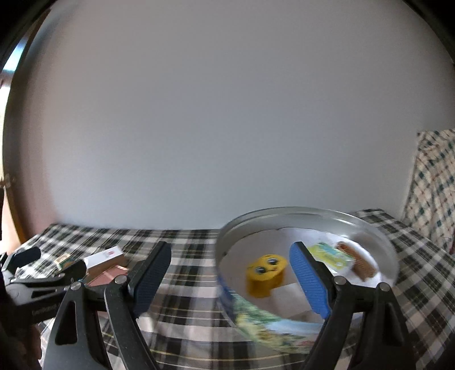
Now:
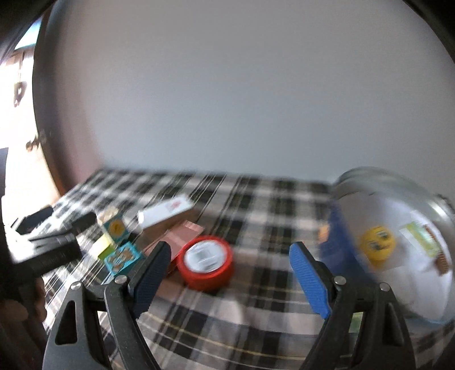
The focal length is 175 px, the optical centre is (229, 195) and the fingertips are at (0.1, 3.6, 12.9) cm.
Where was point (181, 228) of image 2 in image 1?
[114, 270]
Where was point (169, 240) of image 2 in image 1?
[106, 277]
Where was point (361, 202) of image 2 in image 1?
[269, 237]
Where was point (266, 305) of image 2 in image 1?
[171, 320]
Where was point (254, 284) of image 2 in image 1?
[163, 306]
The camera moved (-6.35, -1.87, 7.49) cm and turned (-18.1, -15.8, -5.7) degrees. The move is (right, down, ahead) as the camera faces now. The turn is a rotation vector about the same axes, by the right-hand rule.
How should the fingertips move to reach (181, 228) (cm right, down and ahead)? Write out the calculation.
In image 1: (114, 270)
Lens distortion: too large to triangulate
Estimated depth ≈ 20.9 cm
Right of the camera ≈ -5.9 cm
Down from the camera ≈ 4.1 cm
Offset = (right, down, depth) - fingertips = (-5.9, 4.1, 20.9) - (0.1, 3.6, 12.9) = (-6.0, 0.5, 8.0) cm
Would closing now pinch that exact spot? no
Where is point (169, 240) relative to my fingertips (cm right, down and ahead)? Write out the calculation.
In image 1: (106, 277)
Lens distortion: too large to triangulate
Estimated depth ≈ 19.3 cm
Right of the camera ≈ -7.1 cm
Down from the camera ≈ 5.3 cm
Offset = (right, down, depth) - fingertips = (-7.1, 5.3, 19.3) - (0.1, 3.6, 12.9) = (-7.2, 1.7, 6.4) cm
Would closing now pinch that exact spot? no
